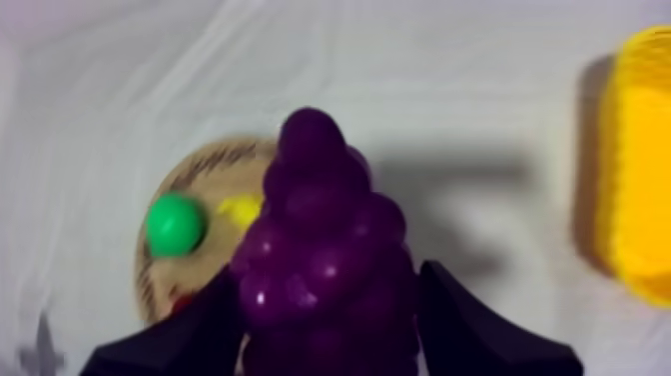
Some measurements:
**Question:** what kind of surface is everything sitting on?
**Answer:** it looks like a pale, slightly wrinkled whitish surface.

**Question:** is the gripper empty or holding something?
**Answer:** holding something

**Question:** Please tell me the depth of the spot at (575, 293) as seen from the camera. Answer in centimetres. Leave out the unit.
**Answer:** 30.8

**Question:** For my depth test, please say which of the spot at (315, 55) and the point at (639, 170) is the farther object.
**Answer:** spot at (315, 55)

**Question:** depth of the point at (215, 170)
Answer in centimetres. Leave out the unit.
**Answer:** 41.6

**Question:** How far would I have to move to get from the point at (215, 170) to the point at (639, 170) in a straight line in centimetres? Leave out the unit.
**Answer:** 44.8

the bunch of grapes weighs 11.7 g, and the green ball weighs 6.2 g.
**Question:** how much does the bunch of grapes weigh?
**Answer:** the bunch of grapes weighs 11.7 g.

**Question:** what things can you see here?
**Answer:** purple grapes, a round tan thing with a green ball and yellow and red bits on it, a yellow object, black gripper fingers

